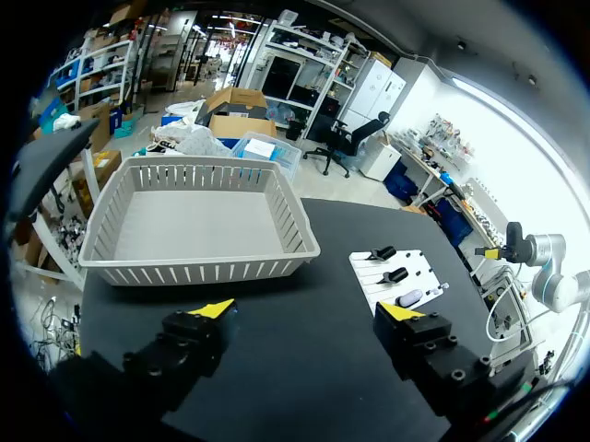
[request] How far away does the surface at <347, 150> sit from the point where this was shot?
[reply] about 244.9 cm
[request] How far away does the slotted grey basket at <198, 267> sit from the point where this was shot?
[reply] about 20.0 cm
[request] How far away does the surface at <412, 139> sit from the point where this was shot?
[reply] about 288.8 cm
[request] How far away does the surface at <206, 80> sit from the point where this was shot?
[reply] about 256.0 cm
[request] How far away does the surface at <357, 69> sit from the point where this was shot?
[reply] about 234.0 cm
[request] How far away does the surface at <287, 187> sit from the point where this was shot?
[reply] about 35.3 cm
